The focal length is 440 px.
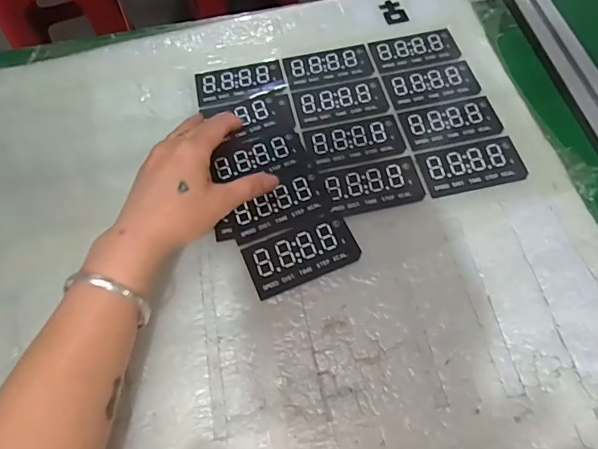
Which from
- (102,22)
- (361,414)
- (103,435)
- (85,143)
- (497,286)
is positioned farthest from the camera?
(102,22)

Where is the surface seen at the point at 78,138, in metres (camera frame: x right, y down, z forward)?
(-0.219, -0.086, 0.441)

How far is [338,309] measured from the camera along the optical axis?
1.140ft

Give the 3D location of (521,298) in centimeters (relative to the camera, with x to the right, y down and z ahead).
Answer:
(17.2, 5.7, 34.4)

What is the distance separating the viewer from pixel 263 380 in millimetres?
326

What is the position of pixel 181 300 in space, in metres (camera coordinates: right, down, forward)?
(-0.095, 0.061, 0.358)

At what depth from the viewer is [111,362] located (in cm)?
26.3

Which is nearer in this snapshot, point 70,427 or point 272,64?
point 70,427

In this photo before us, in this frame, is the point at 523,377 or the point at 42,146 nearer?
the point at 523,377

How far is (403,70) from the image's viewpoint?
1.529 feet

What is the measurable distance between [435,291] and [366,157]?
13.9 cm

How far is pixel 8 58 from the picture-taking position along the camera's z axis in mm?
518

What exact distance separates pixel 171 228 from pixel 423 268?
0.656 ft

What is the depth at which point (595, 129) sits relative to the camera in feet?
1.406

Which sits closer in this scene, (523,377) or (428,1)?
(523,377)

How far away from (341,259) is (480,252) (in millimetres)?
113

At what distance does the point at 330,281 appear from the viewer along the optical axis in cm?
36.0

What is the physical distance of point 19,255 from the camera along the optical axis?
0.395m

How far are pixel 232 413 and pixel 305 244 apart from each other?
0.142 metres

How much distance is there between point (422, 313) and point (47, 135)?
1.294ft

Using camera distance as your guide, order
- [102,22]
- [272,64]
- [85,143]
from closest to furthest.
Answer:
[85,143]
[272,64]
[102,22]

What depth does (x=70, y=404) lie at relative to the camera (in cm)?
23.6

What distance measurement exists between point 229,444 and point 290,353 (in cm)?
7.4
